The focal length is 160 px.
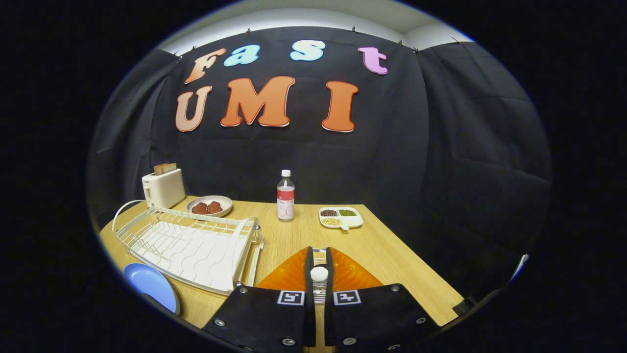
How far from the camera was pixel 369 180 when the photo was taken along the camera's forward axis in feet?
2.582

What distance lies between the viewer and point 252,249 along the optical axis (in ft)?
1.123

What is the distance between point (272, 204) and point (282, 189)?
0.732 ft

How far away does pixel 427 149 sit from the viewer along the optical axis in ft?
2.263

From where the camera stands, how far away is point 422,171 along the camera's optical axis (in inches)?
28.43

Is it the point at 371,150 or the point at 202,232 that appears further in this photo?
the point at 371,150

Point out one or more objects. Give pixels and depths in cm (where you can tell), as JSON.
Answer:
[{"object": "table", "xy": [392, 245], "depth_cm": 38.0}, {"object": "dish rack", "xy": [188, 243], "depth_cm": 29.6}, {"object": "spoon", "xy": [319, 274]}, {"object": "toaster", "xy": [164, 189]}, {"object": "plate", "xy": [149, 285]}, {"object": "bottle", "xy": [285, 196], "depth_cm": 49.7}]

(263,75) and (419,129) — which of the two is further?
(419,129)

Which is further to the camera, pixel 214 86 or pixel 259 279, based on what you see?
pixel 214 86

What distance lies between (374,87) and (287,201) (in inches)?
29.97

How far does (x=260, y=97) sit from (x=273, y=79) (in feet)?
0.429

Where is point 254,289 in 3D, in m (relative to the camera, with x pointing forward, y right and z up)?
(0.065, -0.036, -0.068)

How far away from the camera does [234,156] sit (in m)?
0.692

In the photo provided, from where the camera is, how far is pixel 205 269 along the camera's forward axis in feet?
0.752

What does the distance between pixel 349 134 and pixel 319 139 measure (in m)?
0.148

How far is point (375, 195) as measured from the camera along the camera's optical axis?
810 mm

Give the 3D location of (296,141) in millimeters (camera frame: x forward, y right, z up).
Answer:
(706, -100, 215)

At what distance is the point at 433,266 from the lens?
553 mm
